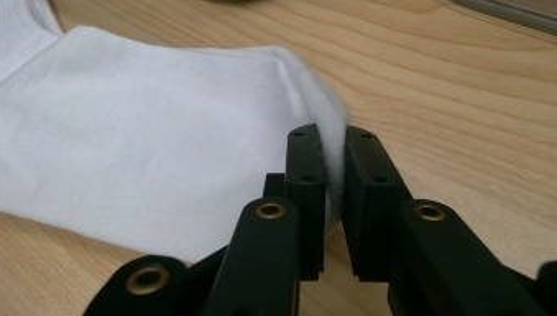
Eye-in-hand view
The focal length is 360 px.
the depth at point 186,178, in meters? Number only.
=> 0.115
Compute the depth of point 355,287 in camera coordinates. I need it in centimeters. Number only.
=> 10.9
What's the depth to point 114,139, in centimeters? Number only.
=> 13.3
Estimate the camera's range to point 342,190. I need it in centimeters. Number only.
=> 9.6
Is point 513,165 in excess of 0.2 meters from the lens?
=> Nope.
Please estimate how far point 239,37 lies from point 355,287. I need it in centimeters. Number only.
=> 12.0
